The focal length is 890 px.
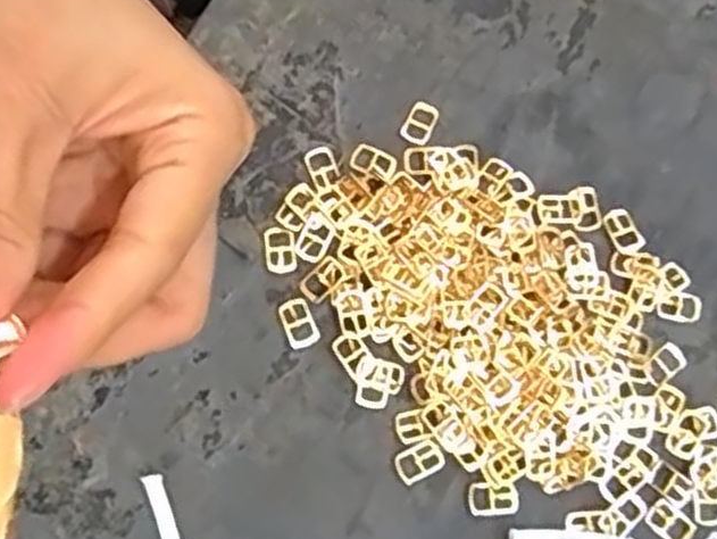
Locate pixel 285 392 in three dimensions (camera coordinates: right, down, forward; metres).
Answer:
(-0.028, 0.047, 0.340)

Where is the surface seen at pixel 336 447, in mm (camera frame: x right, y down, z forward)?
(-8, 67, 336)

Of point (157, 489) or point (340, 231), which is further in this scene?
point (340, 231)

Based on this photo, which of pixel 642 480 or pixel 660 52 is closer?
pixel 642 480

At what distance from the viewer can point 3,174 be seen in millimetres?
185

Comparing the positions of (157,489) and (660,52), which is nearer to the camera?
(157,489)

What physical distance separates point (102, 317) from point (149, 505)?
0.534 feet

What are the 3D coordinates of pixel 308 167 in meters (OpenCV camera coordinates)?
(-0.020, -0.041, 0.357)

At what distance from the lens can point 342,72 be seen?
1.213ft

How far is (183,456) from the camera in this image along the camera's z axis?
332mm

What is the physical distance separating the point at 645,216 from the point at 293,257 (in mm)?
143

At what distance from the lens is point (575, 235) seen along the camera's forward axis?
0.353 metres

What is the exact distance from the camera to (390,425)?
337 millimetres

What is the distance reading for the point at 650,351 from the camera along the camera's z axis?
34.4 centimetres

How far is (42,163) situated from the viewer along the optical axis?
0.191 m

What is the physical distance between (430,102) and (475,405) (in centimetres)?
12.5

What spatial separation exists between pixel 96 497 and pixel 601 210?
8.75 inches

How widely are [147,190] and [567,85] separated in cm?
22.8

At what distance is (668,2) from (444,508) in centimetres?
23.4

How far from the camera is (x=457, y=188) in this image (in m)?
0.357

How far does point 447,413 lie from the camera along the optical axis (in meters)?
0.335
